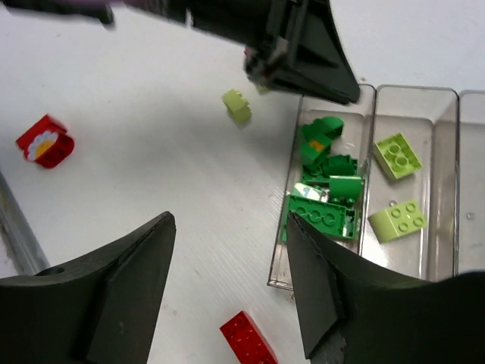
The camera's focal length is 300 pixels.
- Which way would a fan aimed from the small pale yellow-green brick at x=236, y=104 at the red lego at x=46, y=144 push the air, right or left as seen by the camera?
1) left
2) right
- 1
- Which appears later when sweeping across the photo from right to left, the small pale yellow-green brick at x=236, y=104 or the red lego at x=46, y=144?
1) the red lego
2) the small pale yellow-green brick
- 1
